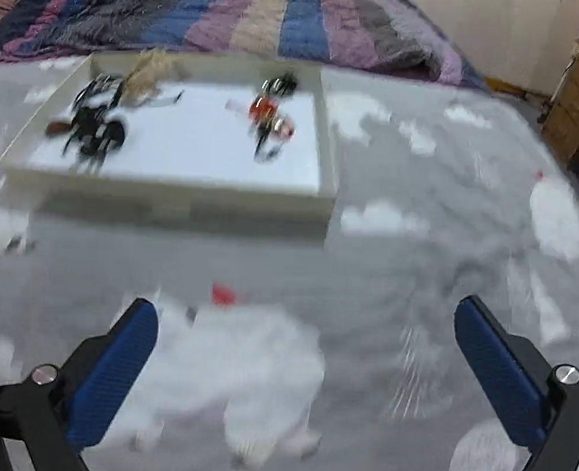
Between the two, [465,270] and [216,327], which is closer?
[216,327]

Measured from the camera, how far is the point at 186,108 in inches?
15.54

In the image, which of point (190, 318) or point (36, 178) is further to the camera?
point (36, 178)

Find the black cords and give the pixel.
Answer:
(97, 130)

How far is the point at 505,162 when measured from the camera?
15.73 inches

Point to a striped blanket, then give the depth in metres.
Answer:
(245, 12), 1.209 metres

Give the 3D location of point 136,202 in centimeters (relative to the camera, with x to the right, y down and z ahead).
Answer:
(-13.3, -2.6, 29.6)

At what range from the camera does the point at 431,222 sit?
0.324 m

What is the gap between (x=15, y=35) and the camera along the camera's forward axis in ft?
3.396

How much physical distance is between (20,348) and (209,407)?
146mm

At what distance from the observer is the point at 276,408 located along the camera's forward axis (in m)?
0.212

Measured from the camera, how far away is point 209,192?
28.5 centimetres

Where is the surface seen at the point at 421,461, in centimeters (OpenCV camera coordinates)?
(8.2, 15.1, 19.2)

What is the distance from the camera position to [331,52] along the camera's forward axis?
3.335 ft

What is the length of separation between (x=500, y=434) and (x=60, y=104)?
55.0cm

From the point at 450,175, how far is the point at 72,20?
1.571 m

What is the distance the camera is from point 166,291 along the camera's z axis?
254 mm

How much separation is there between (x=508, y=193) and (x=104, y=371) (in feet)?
1.379

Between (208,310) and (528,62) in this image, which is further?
(528,62)
